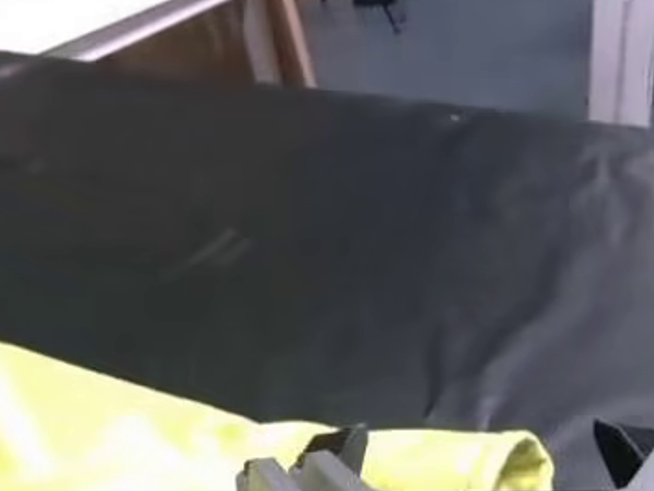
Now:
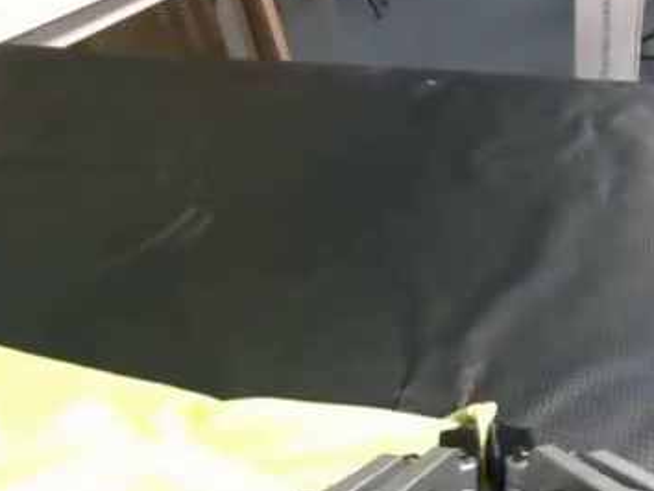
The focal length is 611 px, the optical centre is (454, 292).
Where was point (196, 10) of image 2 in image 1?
[223, 24]
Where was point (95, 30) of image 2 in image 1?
[125, 43]
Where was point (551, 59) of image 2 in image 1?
[564, 87]
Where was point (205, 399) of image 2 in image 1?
[244, 421]
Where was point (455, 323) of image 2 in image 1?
[473, 356]
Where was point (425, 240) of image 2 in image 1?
[447, 274]
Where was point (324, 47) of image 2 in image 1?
[341, 60]
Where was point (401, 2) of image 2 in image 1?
[420, 19]
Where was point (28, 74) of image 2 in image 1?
[68, 88]
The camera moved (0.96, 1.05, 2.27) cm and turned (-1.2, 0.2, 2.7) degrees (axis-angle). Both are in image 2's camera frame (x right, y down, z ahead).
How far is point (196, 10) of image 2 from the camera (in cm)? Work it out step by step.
Same point in image 1: (223, 24)
Lens distortion: small
With the camera's turn undone = (223, 24) rotated by (1.2, -0.2, -2.7) degrees = (206, 20)
Shift in x = 206 − 196 = 10 px
Pixels from centre = 206 − 454 = -248 px
Depth = (focal length × move right − pixels from centre × move ahead) / shift = (611 × 0.96 − (-248) × 2.27) / 10 = (586.56 − (-562.96)) / 10 = 1149.52 / 10 = 115.0 cm
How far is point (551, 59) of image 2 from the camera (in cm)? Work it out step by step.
Same point in image 1: (564, 87)
Lens distortion: small
With the camera's turn undone = (564, 87) rotated by (1.2, -0.2, -2.7) degrees = (552, 68)
Shift in y = 68 − 59 = 9 px, too small to triangulate
Depth by eye ≈ 253.4 cm
